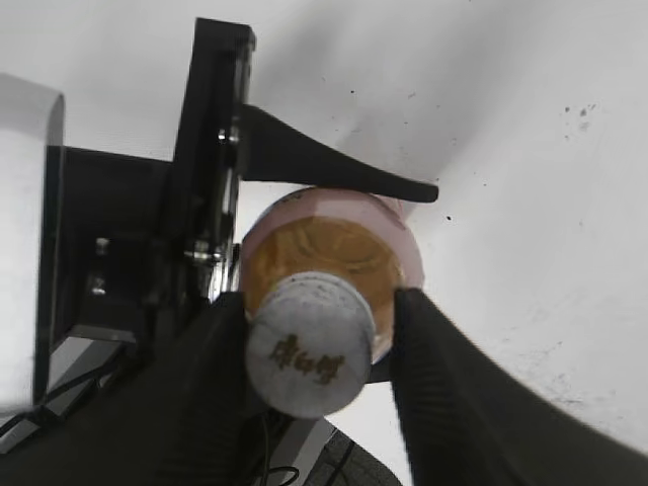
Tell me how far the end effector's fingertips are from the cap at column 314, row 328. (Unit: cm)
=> about 1.4 cm
